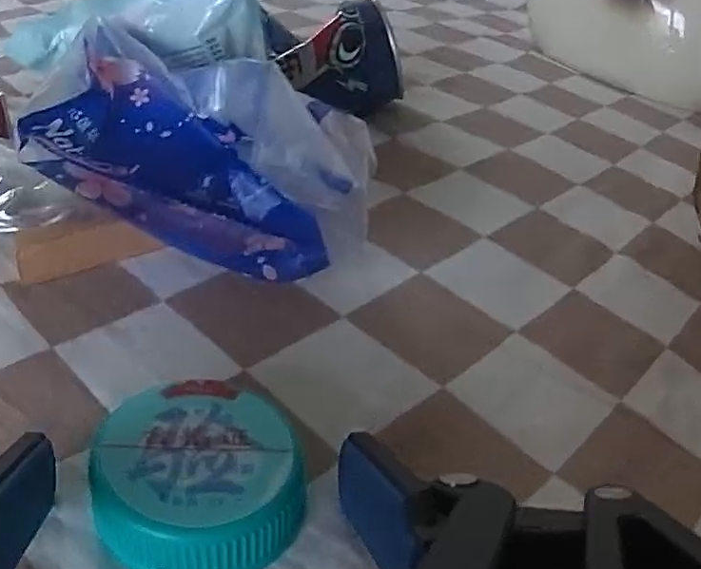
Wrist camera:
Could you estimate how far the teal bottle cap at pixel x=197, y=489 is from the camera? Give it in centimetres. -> around 13.9 cm
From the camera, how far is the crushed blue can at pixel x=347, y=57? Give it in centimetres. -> around 31.3 cm
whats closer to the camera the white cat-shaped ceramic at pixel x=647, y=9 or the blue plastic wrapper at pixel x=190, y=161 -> the blue plastic wrapper
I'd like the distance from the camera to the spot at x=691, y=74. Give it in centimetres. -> around 41.0 cm
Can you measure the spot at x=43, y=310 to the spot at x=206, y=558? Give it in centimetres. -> around 10.7 cm
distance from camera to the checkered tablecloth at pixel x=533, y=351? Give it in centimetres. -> around 21.1 cm
